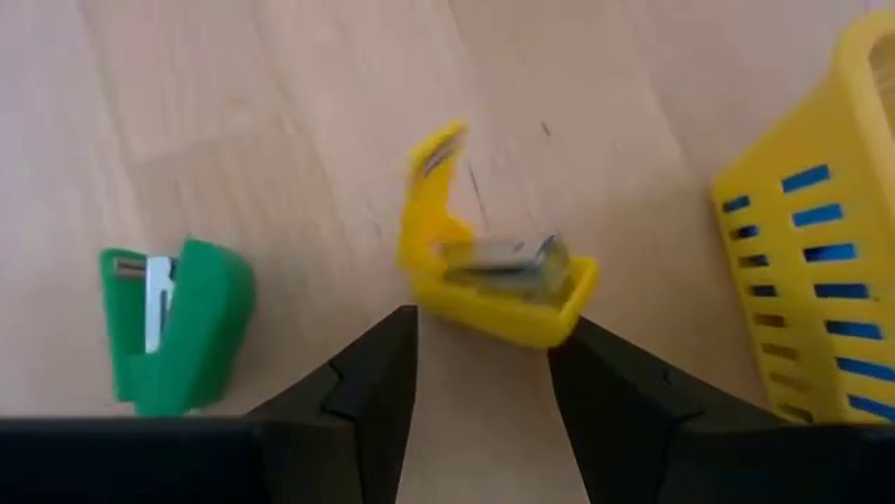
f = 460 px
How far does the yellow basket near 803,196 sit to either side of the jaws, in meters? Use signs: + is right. +0.057
